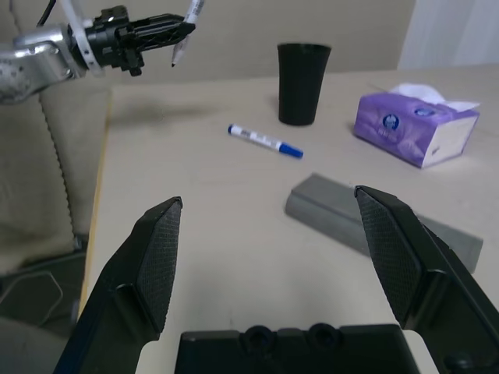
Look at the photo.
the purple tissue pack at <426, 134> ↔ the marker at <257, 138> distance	214 mm.
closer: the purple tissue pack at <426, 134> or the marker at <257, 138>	The purple tissue pack.
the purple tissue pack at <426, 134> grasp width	82 mm.
